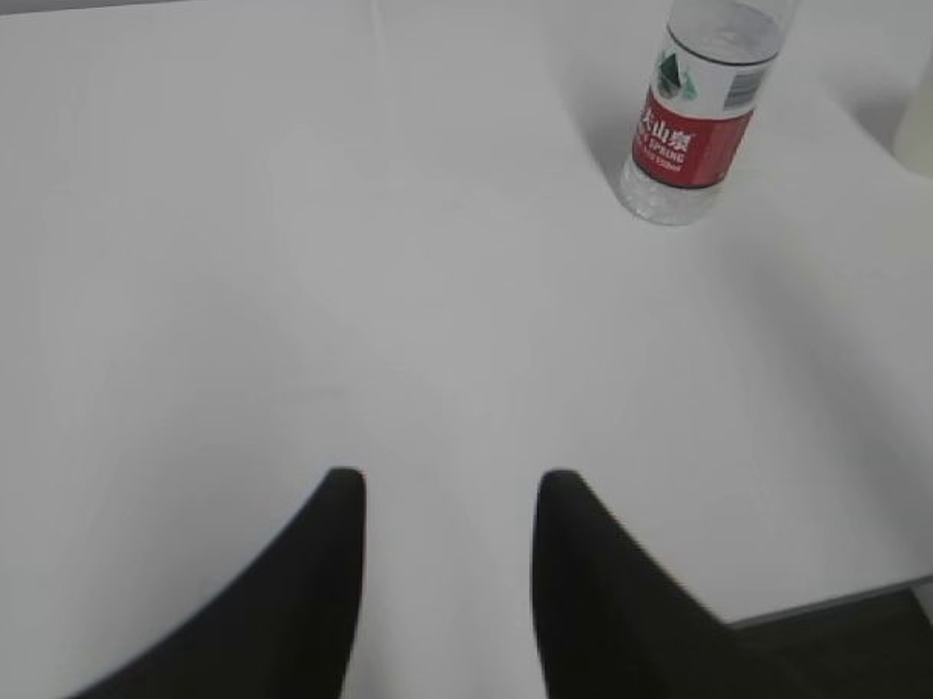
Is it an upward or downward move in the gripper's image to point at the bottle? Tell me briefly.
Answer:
Shift up.
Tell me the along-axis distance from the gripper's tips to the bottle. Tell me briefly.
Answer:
The bottle: 32.1 cm.
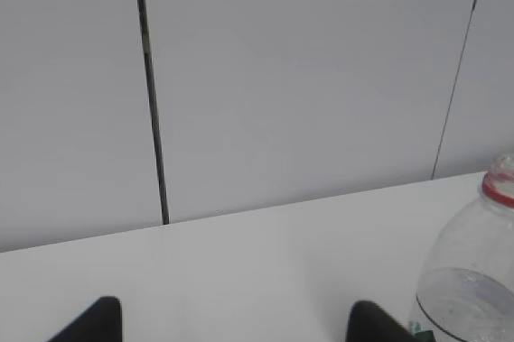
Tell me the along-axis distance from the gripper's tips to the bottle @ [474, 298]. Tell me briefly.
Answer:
The bottle @ [474, 298]: 10.6 cm.
